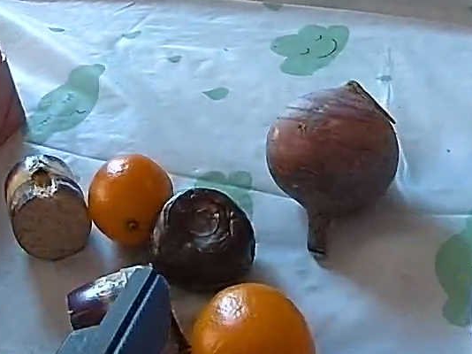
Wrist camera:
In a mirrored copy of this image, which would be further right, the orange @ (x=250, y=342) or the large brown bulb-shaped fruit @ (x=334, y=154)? the orange
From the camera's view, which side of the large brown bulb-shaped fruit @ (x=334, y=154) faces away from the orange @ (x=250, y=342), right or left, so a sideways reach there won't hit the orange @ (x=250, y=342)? right
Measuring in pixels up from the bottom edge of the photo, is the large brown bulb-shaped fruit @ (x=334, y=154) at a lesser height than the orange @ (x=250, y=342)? no
